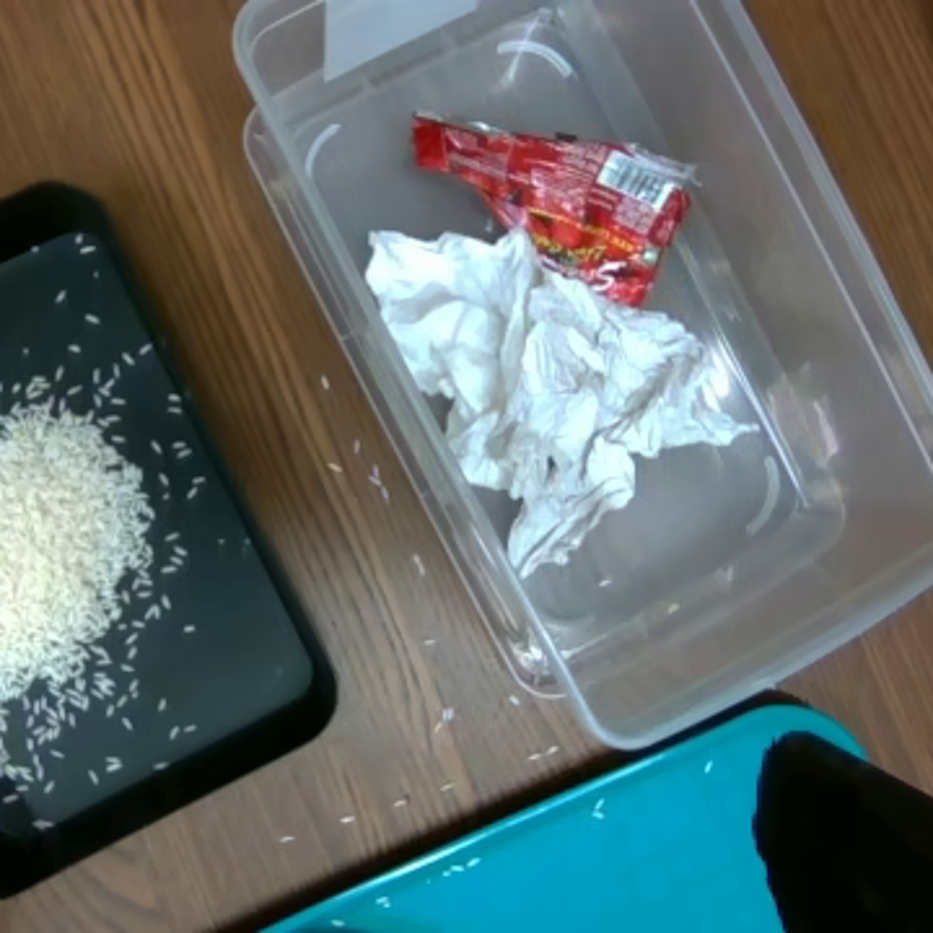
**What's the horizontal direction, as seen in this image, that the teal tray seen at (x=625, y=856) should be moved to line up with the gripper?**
left

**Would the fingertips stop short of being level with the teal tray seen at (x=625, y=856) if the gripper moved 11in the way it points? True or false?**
False.

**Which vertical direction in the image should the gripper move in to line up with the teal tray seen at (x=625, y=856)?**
down

